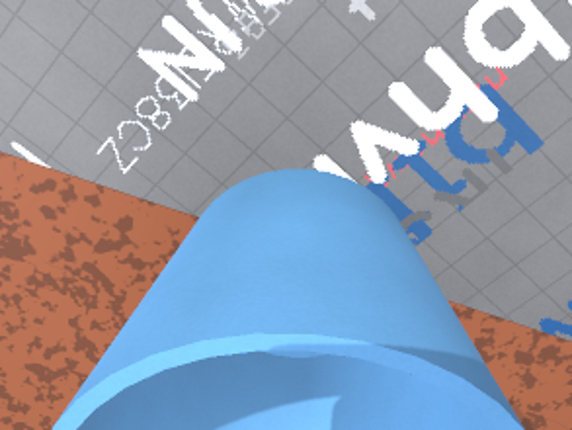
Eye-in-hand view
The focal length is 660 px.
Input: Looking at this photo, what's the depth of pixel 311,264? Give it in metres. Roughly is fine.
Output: 0.11 metres, roughly.
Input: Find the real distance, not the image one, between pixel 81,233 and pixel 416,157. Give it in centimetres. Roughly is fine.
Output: Approximately 9 centimetres.
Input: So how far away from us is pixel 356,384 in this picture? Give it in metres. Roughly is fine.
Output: That's 0.17 metres.
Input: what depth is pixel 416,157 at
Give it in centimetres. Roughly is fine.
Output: 16 centimetres, roughly.
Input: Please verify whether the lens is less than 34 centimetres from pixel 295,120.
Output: yes
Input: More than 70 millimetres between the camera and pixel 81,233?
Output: yes
